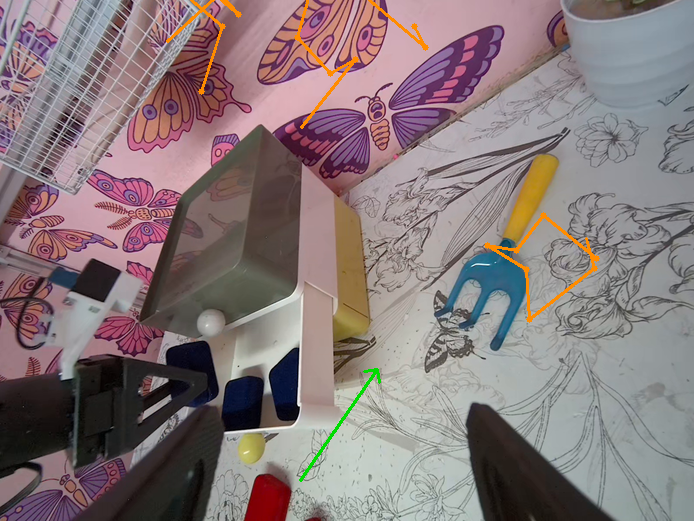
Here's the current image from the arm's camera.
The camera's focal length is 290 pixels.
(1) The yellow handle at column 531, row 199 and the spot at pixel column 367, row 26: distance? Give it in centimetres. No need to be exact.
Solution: approx 30 cm
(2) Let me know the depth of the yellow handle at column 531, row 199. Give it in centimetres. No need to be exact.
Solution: 33 cm from the camera.
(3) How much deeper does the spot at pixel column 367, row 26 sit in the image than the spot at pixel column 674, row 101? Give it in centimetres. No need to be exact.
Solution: Around 9 cm, I think.
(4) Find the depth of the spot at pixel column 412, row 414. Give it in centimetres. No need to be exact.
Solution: The depth is 34 cm.
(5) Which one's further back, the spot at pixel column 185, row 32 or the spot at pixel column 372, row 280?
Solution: The spot at pixel column 372, row 280, by depth.
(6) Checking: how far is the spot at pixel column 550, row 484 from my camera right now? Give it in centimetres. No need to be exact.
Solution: Depth: 6 cm.
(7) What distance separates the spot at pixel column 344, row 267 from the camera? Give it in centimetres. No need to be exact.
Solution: The spot at pixel column 344, row 267 sits about 41 cm away.
